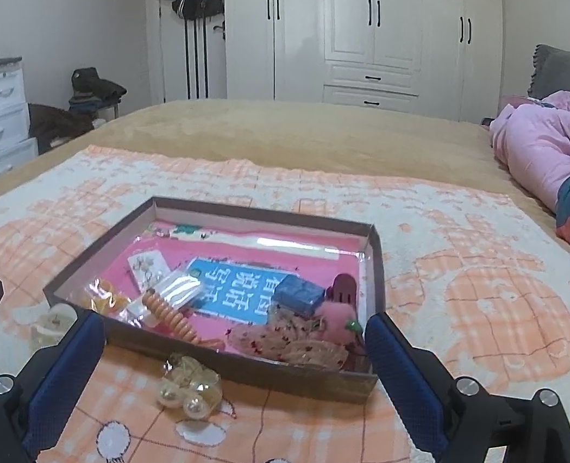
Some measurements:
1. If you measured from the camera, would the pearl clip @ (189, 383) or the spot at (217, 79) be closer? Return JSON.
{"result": "pearl clip @ (189, 383)"}
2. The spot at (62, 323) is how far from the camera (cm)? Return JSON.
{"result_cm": 22.6}
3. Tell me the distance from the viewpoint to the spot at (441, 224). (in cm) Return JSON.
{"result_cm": 48.8}
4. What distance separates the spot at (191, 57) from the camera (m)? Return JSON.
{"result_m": 2.911}
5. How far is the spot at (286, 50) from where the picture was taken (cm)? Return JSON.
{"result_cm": 236.7}
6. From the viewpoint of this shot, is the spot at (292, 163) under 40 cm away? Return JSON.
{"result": false}
